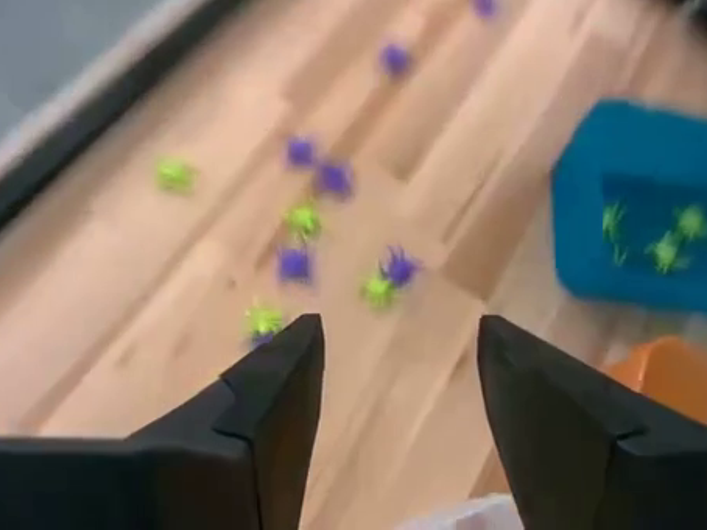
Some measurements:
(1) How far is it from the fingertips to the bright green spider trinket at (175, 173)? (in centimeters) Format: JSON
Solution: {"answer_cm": 27.0}
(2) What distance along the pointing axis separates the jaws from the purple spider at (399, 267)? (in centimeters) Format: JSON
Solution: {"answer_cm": 21.8}
